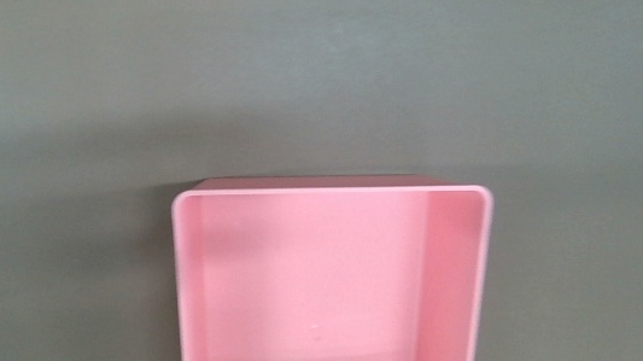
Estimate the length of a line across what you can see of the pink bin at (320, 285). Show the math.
Actual size ≈ 24.2 cm
Edge pixels: (181, 343), (474, 338)
Size in the image = √((474 - 181)² + (343 - 338)²) = 293 px
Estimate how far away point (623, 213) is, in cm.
45.8
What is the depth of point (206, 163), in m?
0.44
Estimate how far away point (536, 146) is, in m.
0.44
